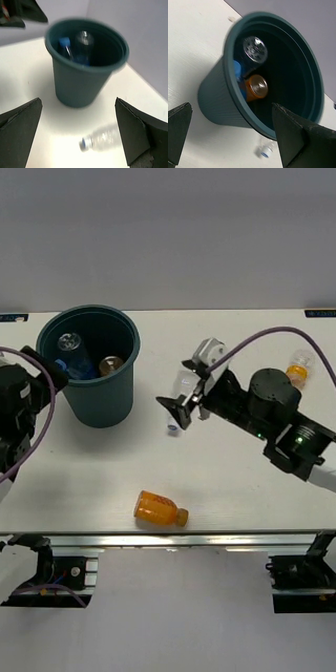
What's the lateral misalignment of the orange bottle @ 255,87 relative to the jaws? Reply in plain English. 5.3 cm right.
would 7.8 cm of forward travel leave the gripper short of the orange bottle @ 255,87 yes
